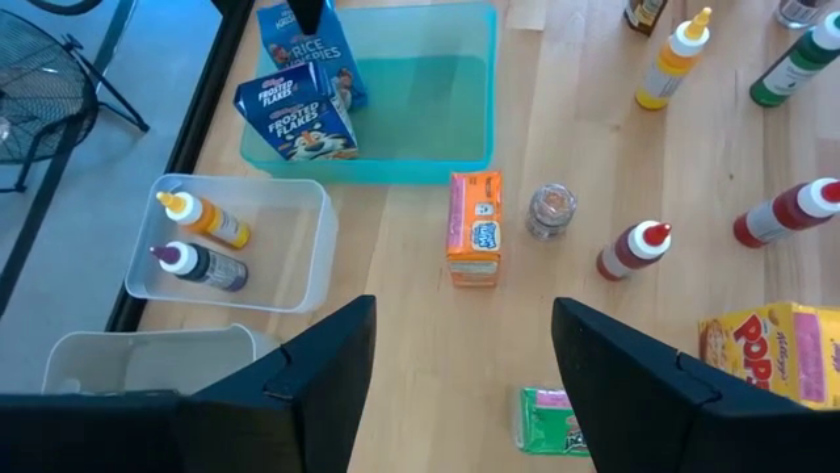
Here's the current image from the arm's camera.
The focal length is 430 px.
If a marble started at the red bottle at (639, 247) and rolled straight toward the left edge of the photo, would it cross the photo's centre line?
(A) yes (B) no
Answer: A
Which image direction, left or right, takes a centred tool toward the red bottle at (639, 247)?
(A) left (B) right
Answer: B
